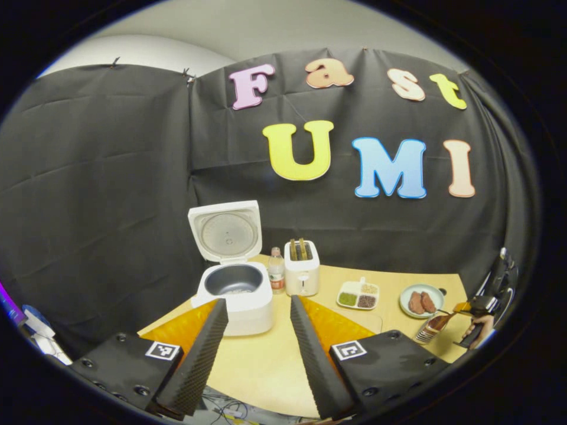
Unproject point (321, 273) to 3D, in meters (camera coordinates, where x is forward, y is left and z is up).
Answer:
(0.893, -0.199, -0.342)

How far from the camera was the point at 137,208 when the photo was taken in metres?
0.80

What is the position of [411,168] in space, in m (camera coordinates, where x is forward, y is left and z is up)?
(0.749, -0.642, 0.243)

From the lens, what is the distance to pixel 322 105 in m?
0.83

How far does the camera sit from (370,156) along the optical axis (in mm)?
824

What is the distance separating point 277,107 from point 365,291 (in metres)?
1.14

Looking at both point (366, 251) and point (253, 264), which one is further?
point (366, 251)

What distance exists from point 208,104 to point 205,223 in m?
1.06

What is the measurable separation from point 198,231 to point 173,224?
1.748 feet

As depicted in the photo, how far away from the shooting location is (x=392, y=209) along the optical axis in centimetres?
85.0

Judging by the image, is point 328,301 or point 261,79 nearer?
point 328,301

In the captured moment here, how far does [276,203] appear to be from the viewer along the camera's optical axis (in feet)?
3.51

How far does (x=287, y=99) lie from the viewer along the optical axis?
885 mm

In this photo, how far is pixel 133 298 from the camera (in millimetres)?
696

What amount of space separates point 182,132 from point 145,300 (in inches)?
50.94

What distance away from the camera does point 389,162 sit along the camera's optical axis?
0.79 meters

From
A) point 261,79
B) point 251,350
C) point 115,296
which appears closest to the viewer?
point 251,350

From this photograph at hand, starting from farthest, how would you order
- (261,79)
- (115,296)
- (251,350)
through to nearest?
1. (261,79)
2. (115,296)
3. (251,350)

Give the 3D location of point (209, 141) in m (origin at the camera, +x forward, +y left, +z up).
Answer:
(1.123, 0.483, 0.554)

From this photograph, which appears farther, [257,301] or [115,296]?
[115,296]

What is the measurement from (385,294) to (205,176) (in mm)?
1295

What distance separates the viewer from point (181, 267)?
3.472 ft

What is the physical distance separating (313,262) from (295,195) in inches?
17.83
